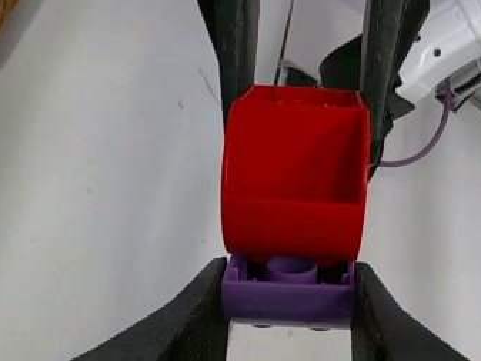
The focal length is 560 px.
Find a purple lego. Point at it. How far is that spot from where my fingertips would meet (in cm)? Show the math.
Where the fingertips would meet: pixel (291, 272), depth ≈ 14.9 cm
Purple lego: pixel (284, 291), depth ≈ 12.9 cm
Ahead = object depth - fingertip depth = 12.9 - 14.9 = -2.0 cm
Right of the fingertips ≈ -0.1 cm
Down from the fingertips ≈ 0.2 cm
Distance = √(ahead² + right² + down²) = √((-2.0)² + (-0.1)² + 0.2²) = 2.0 cm
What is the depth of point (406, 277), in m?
0.652
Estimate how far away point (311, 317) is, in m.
0.130
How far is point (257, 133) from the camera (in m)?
0.127
